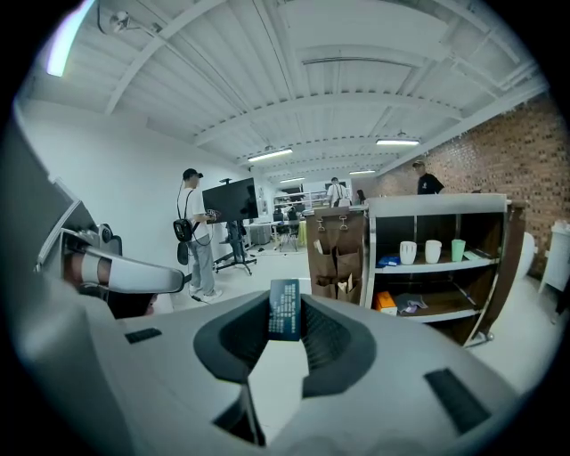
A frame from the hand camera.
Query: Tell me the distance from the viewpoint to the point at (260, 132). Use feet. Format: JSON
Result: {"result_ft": 8.3}
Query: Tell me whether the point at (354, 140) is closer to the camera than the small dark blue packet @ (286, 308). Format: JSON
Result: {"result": false}
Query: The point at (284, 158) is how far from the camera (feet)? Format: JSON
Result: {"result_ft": 13.2}
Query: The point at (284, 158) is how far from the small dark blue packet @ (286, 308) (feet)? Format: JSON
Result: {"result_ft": 14.8}
